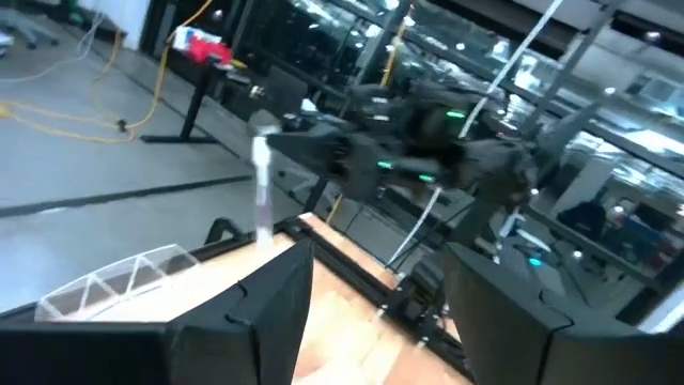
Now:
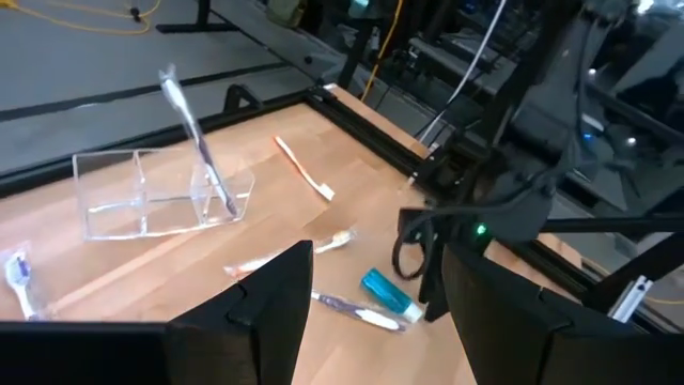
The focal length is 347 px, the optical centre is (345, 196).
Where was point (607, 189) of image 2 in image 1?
hidden
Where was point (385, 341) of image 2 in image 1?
out of view
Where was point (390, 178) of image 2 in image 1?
[361, 308]
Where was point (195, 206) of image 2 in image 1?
hidden
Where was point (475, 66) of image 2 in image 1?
[435, 201]
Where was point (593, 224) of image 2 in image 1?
hidden
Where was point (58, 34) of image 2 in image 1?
[42, 140]
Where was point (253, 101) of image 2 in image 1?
[236, 233]
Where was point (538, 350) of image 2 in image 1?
on the gripper
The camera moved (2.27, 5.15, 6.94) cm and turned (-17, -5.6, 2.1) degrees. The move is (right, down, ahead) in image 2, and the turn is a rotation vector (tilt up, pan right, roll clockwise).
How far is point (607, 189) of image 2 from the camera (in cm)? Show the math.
Match in image 1: hidden, so can't triangulate
Estimated depth: about 100.9 cm
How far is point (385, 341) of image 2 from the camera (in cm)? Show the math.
Match in image 1: out of view, so can't triangulate
Estimated depth: about 44.1 cm
